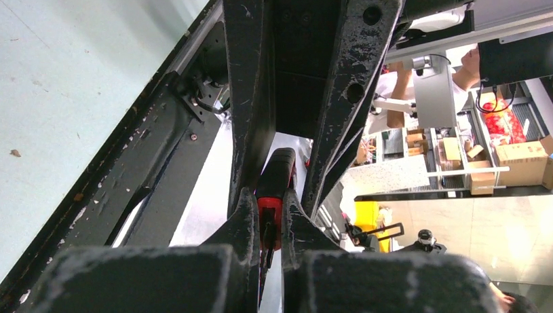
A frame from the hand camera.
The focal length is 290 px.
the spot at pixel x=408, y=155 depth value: 409.5 cm
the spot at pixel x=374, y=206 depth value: 449.4 cm
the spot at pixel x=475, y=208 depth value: 403.6 cm
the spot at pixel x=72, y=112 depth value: 29.4 cm
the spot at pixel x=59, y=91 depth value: 28.4 cm
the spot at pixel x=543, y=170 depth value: 358.4 cm
